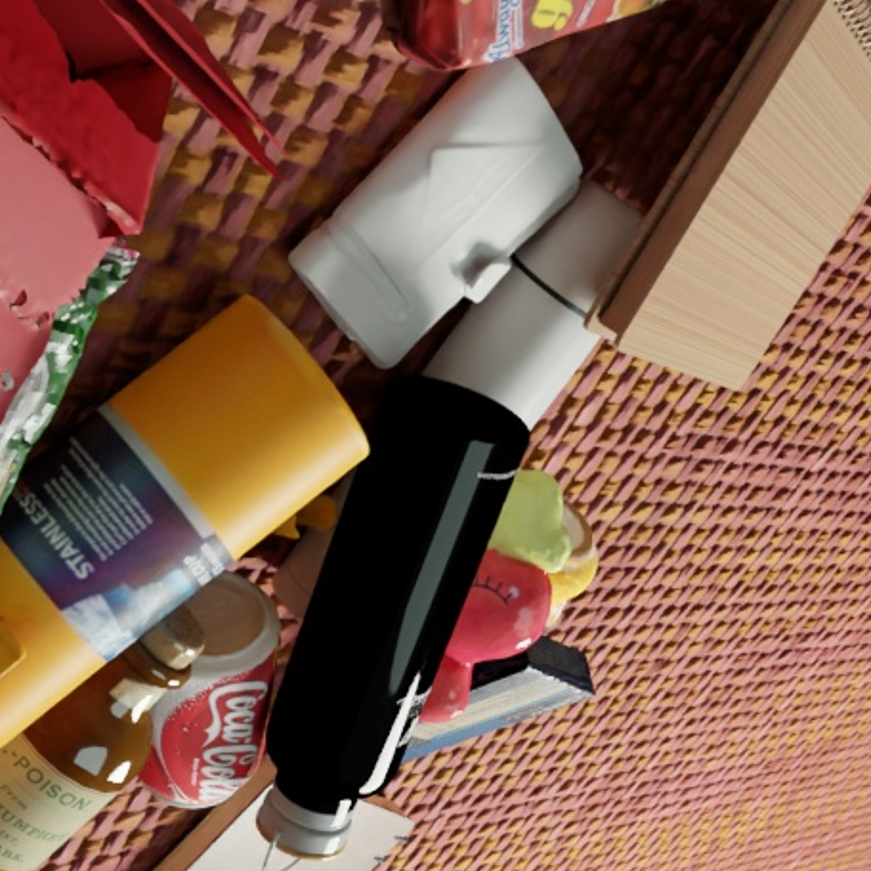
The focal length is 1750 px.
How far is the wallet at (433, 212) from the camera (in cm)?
67.5
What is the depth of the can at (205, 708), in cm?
76.9
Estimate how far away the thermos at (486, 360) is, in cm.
75.7
